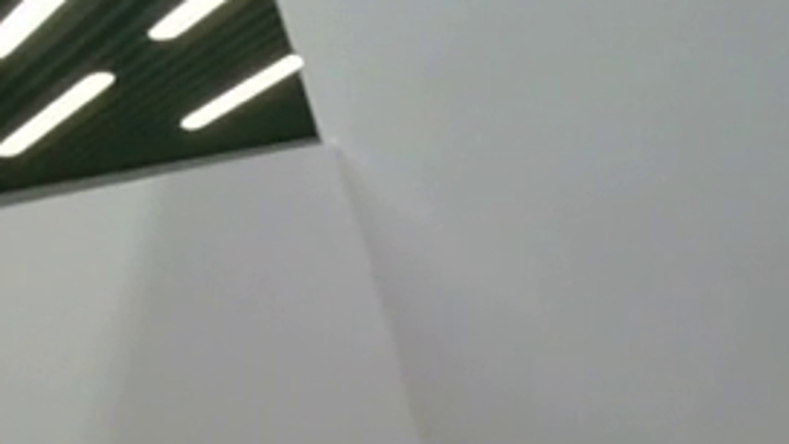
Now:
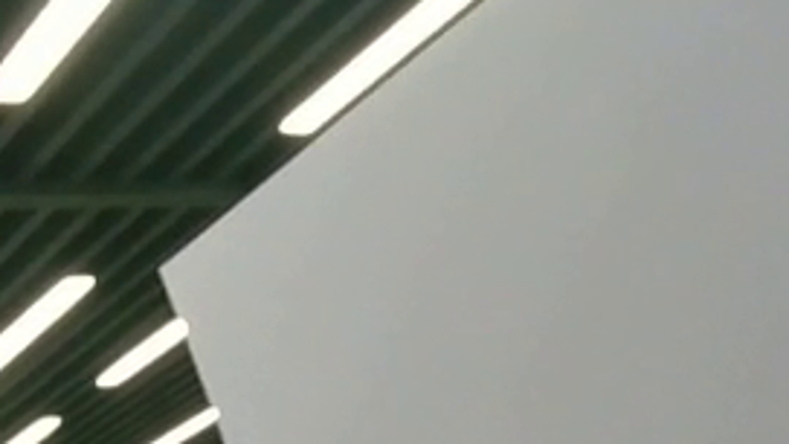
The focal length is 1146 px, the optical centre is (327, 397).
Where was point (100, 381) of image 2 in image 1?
[155, 33]
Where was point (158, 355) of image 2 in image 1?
[218, 3]
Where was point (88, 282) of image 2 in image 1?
out of view
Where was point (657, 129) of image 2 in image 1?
out of view
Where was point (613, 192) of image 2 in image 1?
out of view
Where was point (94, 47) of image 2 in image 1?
out of view
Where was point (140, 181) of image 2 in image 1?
out of view
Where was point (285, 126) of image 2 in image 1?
out of view
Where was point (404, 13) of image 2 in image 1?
out of view
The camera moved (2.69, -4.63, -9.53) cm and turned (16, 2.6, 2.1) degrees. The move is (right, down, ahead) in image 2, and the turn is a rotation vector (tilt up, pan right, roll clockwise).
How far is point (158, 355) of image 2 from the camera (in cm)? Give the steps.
Match in image 1: (218, 3)
Lens distortion: small
With the camera's turn undone = (218, 3) rotated by (-16, -2.6, -2.1) degrees = (164, 341)
Shift in y = 341 - 355 = -14 px
Pixels from centre = 341 - 397 = -56 px
Depth = (focal length · move down - pixels from centre · move ahead) / shift = (1146 · (-4.63) - (-56) · (-9.53)) / (-14) = (-5305.98 - 533.68) / (-14) = -5839.66 / (-14) = 417.1 cm
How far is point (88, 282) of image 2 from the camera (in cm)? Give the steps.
Match in image 1: out of view, so can't triangulate
Depth by eye ≈ 352.2 cm
